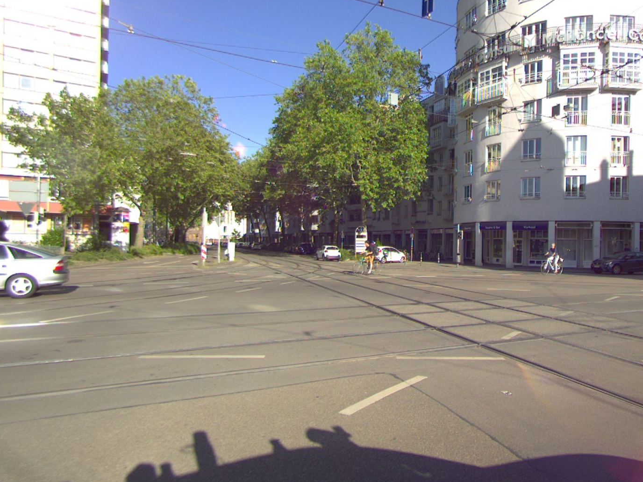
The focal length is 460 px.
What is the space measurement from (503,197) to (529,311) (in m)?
25.0

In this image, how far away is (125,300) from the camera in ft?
48.3

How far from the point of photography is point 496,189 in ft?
113

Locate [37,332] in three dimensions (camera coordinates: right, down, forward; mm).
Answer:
(-5610, 1758, 9891)

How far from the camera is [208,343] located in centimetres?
856

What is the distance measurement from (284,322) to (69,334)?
4156 mm

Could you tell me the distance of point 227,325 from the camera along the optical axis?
10.2 meters

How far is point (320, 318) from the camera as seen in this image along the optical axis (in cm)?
1069

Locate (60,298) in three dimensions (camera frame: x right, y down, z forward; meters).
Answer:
(-6.81, 1.45, 13.02)

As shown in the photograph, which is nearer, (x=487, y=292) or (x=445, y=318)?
(x=445, y=318)

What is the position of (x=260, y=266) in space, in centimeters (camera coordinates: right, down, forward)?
(-370, 155, 2952)

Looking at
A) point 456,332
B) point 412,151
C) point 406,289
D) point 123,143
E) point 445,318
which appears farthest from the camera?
point 123,143

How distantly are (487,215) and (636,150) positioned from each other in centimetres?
1131

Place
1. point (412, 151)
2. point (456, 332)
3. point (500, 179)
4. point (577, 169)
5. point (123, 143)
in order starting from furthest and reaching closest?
point (123, 143) → point (412, 151) → point (500, 179) → point (577, 169) → point (456, 332)

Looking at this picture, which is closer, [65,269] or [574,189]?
[65,269]

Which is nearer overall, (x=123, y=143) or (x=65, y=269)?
(x=65, y=269)

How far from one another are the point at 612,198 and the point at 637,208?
7.31ft

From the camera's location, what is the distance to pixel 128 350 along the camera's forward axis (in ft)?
27.0

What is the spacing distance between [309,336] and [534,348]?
4113 mm

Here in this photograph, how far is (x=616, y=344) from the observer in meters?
7.53

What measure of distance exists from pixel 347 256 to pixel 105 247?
2041 cm

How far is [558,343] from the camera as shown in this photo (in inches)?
302

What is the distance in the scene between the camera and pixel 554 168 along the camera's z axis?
31597 mm
